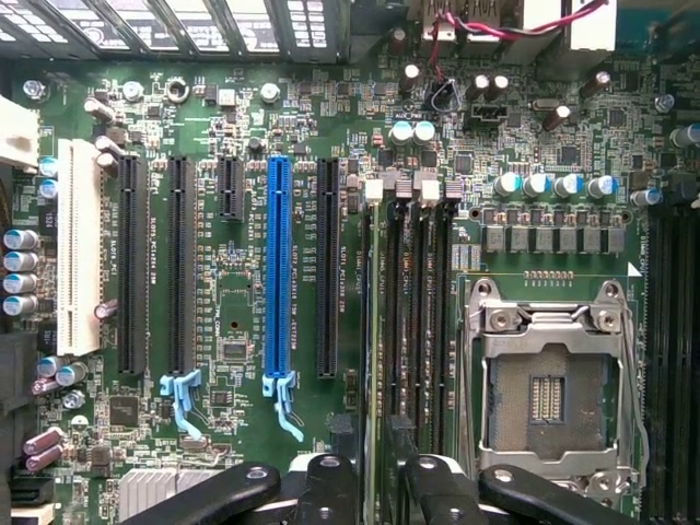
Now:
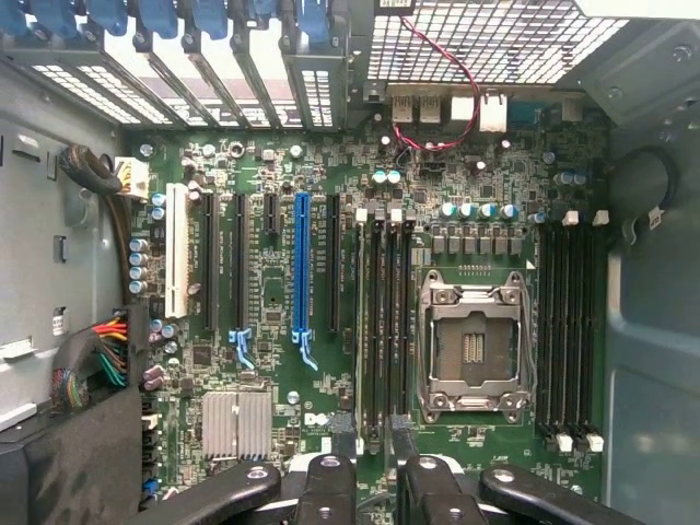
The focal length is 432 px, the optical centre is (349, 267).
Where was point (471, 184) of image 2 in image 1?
[544, 144]
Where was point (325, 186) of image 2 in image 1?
[315, 147]
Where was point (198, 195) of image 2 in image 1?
[112, 158]
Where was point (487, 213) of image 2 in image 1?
[571, 189]
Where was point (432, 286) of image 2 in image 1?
[484, 303]
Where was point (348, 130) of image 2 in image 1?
[352, 59]
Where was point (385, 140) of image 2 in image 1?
[411, 71]
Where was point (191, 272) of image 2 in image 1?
[107, 282]
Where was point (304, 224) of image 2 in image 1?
[282, 206]
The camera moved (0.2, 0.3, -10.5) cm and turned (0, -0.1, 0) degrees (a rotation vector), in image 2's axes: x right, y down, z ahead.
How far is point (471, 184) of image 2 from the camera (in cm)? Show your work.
In image 1: (544, 144)
Lens distortion: small
With the camera's turn undone = (544, 144) rotated by (0, 0.1, 0) degrees = (545, 144)
Shift in x = 545 - 471 = 74 px
Pixels from centre = 545 - 349 = 196 px
Depth = (focal length * move right - pixels from centre * move ahead) / shift = (432 * 0.2 - 196 * (-10.5)) / 74 = (86.4 - (-2058)) / 74 = 2144.4 / 74 = 29.0 cm
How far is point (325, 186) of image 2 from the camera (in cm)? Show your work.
In image 1: (315, 147)
Lens distortion: small
With the camera's turn undone = (315, 147) rotated by (0, 0.1, 0) degrees = (316, 147)
Shift in y = 147 - 186 = -39 px
Pixels from centre = 147 - 267 = -120 px
Depth = (focal length * move down - pixels from centre * move ahead) / shift = (432 * 0.3 - (-120) * (-10.5)) / (-39) = (129.6 - 1260) / (-39) = -1130.4 / (-39) = 29.0 cm
